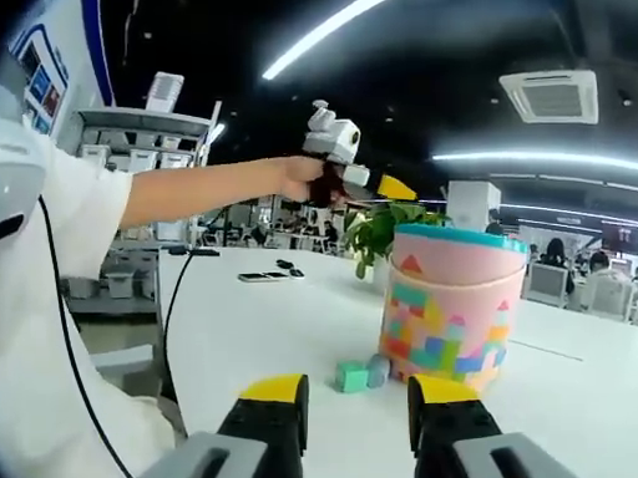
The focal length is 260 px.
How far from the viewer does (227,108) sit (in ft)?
12.051

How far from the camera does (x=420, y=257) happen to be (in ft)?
0.937

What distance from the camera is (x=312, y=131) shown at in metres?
0.383

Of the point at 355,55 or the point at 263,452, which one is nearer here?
the point at 263,452

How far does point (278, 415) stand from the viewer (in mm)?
73

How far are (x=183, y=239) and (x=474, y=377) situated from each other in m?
2.435

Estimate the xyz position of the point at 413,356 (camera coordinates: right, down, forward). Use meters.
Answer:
(0.113, 0.143, 0.281)

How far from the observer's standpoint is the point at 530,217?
4.532 meters

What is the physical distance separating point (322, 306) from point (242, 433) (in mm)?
564

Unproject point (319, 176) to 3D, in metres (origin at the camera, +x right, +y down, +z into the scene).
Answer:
(0.000, -0.093, 0.378)

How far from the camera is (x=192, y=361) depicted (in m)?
0.287

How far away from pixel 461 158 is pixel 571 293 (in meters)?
3.163

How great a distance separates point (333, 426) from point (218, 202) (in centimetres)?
32.9

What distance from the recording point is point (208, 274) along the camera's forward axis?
82.5cm

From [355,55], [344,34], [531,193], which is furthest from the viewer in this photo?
[531,193]

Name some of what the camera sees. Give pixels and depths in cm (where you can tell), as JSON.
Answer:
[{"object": "table", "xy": [627, 416]}, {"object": "pink bucket", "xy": [450, 308], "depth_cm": 25.6}]

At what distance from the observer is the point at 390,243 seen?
28.38 inches

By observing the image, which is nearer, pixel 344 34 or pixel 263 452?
pixel 263 452
